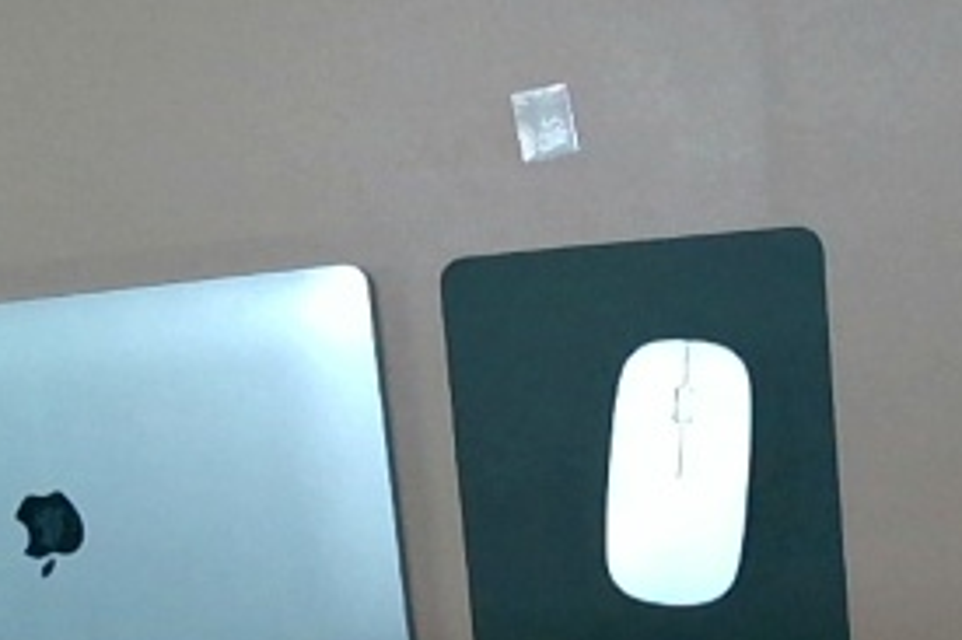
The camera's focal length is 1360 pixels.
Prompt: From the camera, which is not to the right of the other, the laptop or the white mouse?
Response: The laptop.

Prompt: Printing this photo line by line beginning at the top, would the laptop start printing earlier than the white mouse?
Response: No.

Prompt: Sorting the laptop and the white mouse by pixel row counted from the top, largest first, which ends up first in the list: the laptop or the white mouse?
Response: The laptop.

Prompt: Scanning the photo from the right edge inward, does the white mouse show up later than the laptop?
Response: No.

